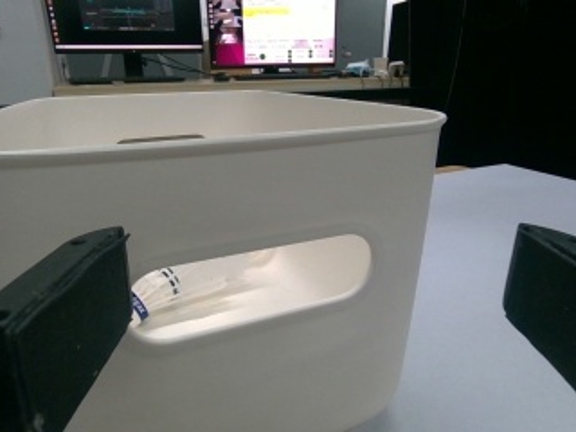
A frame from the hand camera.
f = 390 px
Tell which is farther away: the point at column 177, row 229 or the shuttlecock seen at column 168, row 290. the shuttlecock seen at column 168, row 290
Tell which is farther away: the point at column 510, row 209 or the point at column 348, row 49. the point at column 348, row 49
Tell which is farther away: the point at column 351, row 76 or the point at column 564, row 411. the point at column 351, row 76
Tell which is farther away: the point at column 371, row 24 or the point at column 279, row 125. the point at column 371, row 24
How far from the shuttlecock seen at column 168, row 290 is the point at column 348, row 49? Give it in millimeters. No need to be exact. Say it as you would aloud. three thousand one hundred ninety millimetres
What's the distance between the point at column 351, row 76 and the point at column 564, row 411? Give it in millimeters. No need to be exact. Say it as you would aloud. one thousand eight hundred thirty-four millimetres
